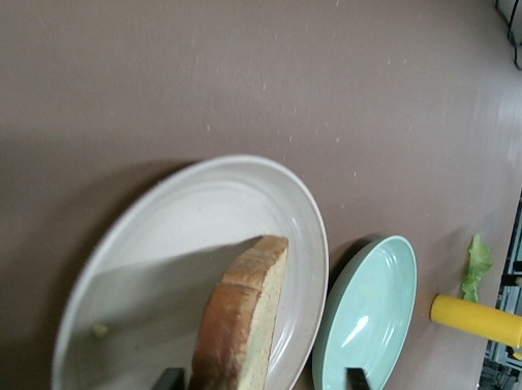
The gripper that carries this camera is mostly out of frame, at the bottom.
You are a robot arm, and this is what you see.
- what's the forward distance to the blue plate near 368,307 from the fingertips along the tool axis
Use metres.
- 0.279 m
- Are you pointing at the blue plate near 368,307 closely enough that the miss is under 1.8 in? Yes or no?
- no
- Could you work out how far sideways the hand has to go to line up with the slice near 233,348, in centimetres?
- left 1.1 cm
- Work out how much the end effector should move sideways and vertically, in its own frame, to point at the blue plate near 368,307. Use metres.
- right 0.096 m, down 0.044 m
